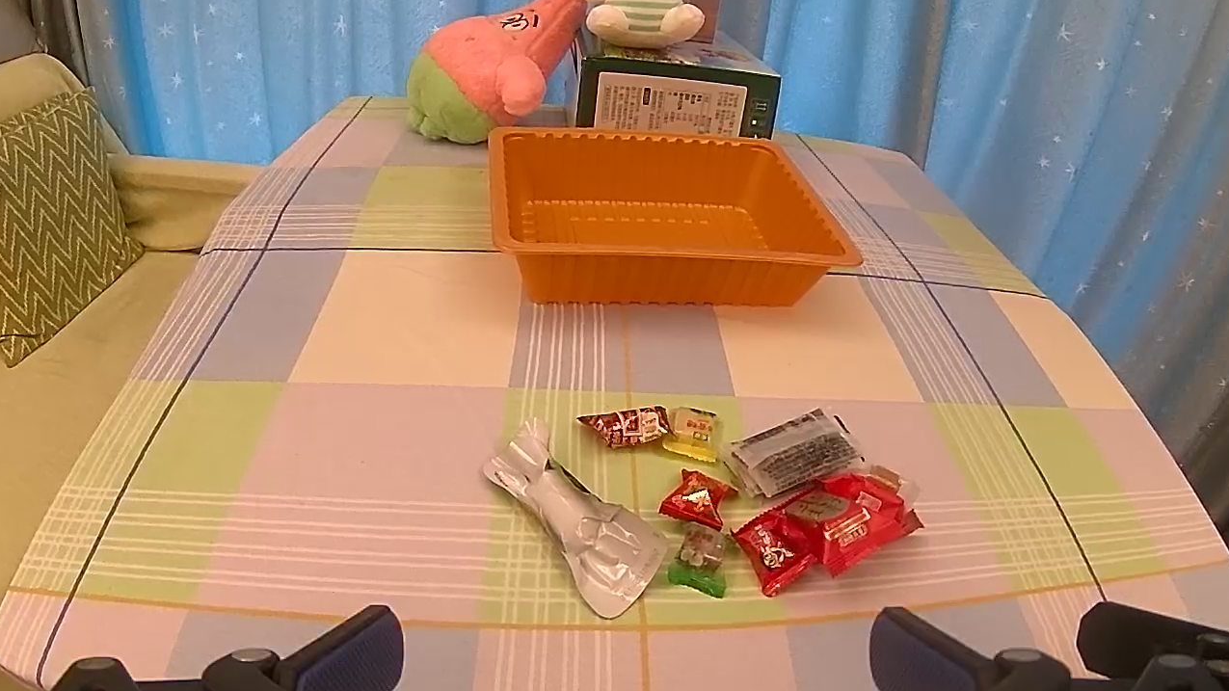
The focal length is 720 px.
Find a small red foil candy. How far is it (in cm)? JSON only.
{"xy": [771, 540], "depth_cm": 35.7}
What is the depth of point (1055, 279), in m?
1.061
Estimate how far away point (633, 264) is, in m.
0.492
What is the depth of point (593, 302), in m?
0.527
